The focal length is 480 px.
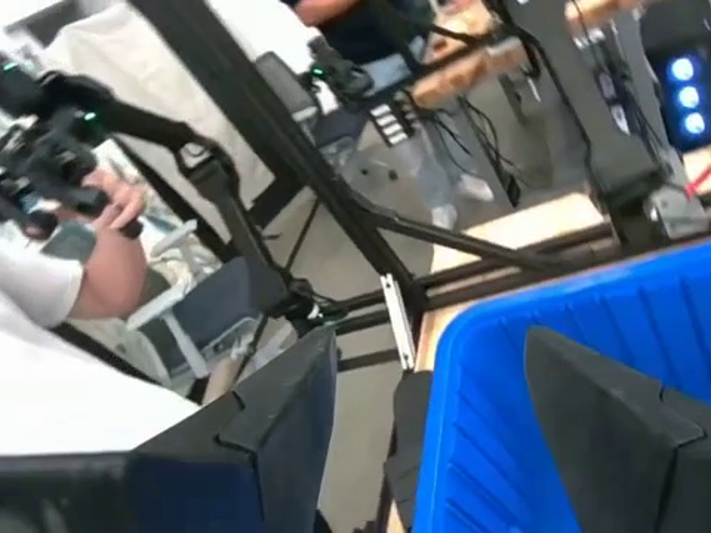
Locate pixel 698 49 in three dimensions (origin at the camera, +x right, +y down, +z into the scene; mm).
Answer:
(1187, -752, 1553)

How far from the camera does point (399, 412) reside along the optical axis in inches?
26.36

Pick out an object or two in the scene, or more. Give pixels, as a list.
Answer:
- person (108, 279)

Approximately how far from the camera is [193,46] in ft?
1.897

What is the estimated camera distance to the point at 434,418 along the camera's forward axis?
41.7cm

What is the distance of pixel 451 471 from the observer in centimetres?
38.9

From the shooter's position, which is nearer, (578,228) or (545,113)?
(578,228)

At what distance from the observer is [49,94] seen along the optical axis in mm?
772

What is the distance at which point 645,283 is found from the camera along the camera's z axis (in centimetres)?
38.3

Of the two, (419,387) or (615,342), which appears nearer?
(615,342)

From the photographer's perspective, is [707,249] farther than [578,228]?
No

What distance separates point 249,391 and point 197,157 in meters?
1.042

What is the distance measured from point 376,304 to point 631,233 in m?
0.458

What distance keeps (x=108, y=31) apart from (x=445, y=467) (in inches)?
137.61

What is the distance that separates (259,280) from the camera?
3.013 feet

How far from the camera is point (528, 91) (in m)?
2.691

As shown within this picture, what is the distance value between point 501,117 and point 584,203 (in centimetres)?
222.1

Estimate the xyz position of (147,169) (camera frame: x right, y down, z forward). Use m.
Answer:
(-1.257, -0.592, 3.036)
